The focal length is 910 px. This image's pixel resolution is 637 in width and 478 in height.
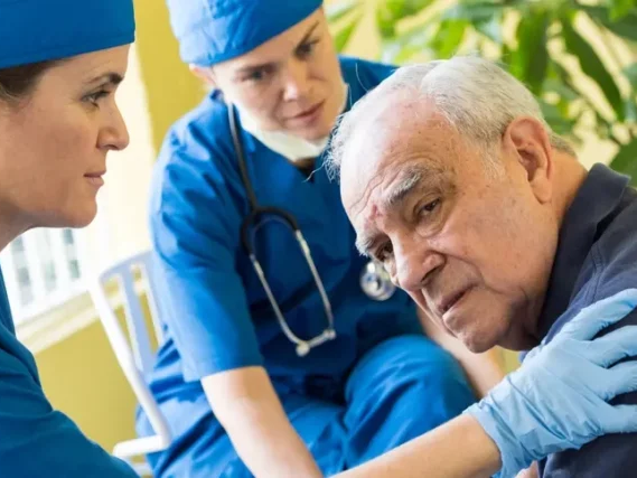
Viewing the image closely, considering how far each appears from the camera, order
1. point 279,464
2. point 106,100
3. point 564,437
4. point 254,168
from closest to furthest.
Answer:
point 564,437 → point 106,100 → point 279,464 → point 254,168

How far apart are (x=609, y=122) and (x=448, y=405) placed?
47.9 inches

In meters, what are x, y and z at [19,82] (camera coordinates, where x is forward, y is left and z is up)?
(1.08, 0.36, 0.19)

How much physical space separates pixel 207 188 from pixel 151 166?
1127mm

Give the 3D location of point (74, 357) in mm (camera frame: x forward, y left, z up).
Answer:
(2475, 667, -324)

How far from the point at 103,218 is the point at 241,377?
4.48 feet

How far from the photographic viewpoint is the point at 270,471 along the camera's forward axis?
57.7 inches

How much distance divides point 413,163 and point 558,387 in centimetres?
30

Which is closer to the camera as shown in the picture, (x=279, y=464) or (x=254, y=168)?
(x=279, y=464)

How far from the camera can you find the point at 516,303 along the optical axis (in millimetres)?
1097

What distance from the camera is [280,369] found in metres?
1.77

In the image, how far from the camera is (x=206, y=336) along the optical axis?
157cm

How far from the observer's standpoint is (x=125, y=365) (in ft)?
6.01

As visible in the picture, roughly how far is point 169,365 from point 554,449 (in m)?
1.01

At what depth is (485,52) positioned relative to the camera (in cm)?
259

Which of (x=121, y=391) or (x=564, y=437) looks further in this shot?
(x=121, y=391)

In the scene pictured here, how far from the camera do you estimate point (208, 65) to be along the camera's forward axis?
1.67 metres

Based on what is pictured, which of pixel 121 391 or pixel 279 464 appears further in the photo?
pixel 121 391

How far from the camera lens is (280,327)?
1.75 m

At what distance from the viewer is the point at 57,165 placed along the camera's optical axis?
112 cm

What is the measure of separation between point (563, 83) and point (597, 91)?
66cm

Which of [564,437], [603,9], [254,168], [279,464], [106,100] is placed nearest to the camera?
[564,437]

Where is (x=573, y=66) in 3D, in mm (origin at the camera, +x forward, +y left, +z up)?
(3044, -851, 575)
